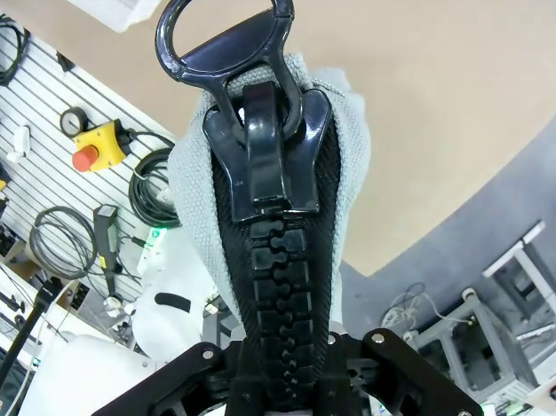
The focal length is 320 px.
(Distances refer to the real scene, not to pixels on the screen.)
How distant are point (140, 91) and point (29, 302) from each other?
69.3cm

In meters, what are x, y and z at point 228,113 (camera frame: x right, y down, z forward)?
(-0.012, -0.023, 0.076)

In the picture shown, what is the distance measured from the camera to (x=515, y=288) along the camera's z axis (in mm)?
1588

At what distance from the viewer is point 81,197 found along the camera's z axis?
609 mm

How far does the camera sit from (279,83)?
77mm

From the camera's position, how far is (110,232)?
2.017ft

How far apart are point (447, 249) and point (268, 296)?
1.820 m

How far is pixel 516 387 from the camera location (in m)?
1.097

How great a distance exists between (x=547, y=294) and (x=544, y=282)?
67 mm

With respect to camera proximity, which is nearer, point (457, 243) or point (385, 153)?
point (385, 153)

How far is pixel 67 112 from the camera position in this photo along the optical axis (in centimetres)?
49.5

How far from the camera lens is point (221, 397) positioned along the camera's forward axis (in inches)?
3.67

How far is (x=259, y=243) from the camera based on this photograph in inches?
2.86

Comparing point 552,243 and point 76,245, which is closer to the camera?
point 76,245

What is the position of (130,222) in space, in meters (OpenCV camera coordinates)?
(-0.309, 0.028, 0.630)

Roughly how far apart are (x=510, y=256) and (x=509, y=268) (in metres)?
0.105

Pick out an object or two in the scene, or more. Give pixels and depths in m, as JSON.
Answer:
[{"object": "pouch", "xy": [262, 237], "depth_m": 0.073}]

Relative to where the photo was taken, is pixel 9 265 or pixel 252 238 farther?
pixel 9 265
